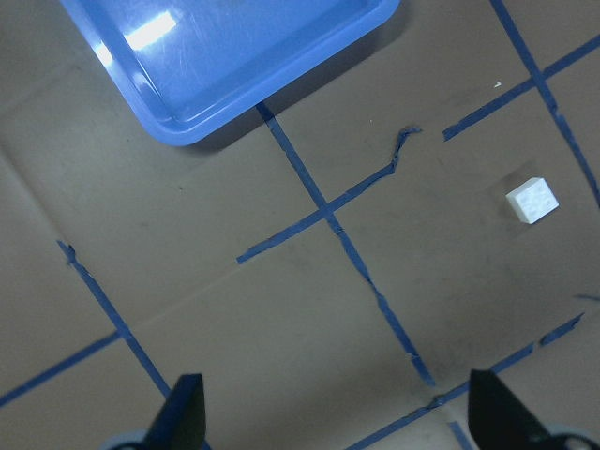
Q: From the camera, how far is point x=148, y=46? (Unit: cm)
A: Approximately 40.6 cm
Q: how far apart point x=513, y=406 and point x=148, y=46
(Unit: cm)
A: Approximately 41.3 cm
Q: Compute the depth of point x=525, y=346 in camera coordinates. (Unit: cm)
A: Approximately 44.7 cm
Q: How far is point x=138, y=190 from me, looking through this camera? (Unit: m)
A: Approximately 0.423 m
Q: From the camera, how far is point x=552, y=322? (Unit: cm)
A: Approximately 44.5 cm
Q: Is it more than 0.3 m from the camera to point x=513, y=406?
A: No
